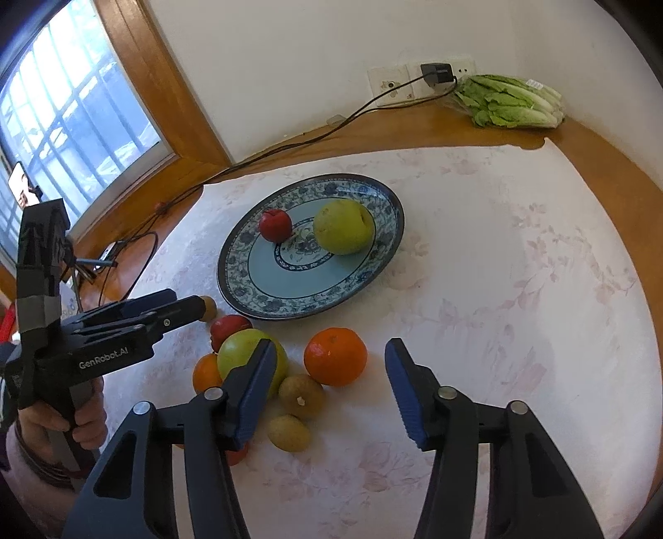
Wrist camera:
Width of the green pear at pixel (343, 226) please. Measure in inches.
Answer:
approx. 1.9 in
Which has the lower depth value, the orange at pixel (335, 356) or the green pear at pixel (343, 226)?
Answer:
the orange
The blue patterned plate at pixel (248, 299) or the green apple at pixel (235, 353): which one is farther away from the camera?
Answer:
the blue patterned plate
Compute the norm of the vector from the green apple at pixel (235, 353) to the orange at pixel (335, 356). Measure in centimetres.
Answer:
approx. 5.7 cm
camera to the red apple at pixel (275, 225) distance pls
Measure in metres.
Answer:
approx. 0.226 m
